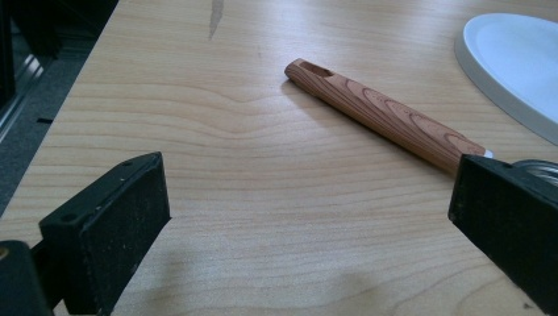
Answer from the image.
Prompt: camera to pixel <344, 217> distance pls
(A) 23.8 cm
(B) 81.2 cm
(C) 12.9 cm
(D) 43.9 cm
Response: C

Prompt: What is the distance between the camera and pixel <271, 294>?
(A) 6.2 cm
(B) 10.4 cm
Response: B

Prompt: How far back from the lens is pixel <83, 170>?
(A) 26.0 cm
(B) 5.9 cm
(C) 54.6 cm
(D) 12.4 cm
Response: D

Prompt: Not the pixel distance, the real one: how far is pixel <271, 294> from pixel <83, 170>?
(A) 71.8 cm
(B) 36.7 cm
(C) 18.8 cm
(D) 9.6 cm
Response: D

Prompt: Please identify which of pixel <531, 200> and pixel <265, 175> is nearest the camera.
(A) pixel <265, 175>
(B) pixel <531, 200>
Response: B

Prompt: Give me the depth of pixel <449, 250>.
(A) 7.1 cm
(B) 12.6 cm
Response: B

